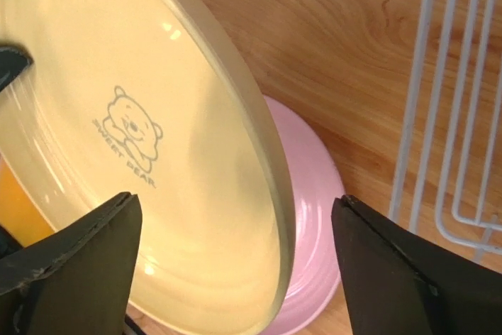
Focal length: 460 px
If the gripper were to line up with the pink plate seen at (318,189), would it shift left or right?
right
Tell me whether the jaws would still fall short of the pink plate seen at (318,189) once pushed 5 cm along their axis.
yes
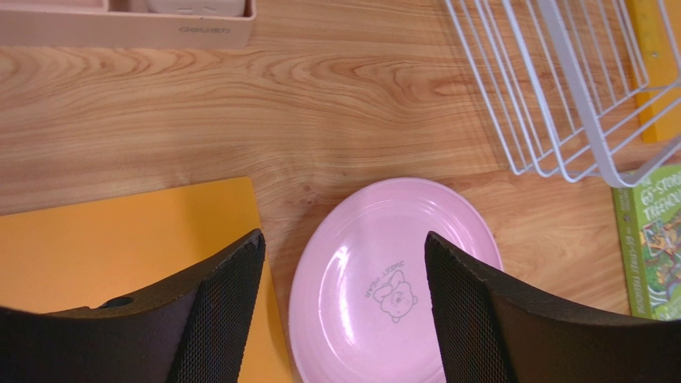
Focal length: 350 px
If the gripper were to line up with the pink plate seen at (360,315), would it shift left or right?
right
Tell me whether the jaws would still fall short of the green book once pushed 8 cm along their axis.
yes
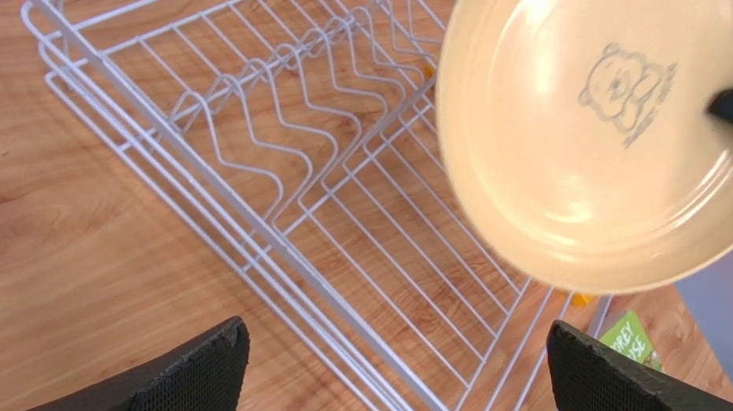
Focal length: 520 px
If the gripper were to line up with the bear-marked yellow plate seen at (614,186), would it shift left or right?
right
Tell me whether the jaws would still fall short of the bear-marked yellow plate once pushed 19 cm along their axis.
no
